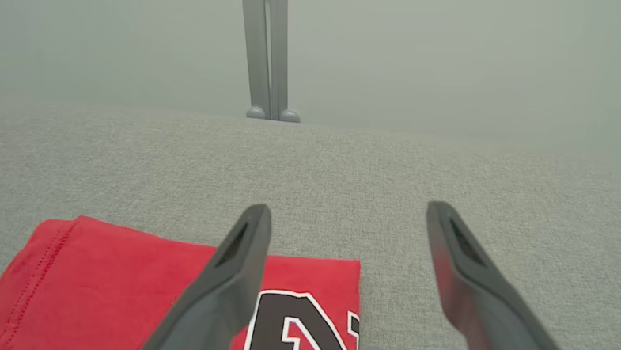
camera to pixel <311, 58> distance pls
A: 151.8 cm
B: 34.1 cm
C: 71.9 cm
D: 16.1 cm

C

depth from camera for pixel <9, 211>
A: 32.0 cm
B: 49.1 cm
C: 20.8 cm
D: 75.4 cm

A

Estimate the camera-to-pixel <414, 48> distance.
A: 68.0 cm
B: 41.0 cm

A

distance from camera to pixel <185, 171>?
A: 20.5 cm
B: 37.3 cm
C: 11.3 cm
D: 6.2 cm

B

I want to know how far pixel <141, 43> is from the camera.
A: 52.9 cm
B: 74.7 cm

B

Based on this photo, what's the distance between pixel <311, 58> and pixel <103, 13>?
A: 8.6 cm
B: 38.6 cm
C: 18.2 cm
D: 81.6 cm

B

